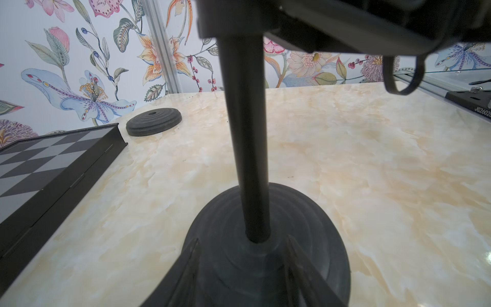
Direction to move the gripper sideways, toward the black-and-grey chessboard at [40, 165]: left.
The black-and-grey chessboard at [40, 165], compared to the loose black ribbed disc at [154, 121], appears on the left side in the image.
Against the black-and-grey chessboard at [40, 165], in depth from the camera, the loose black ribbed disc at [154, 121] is farther.
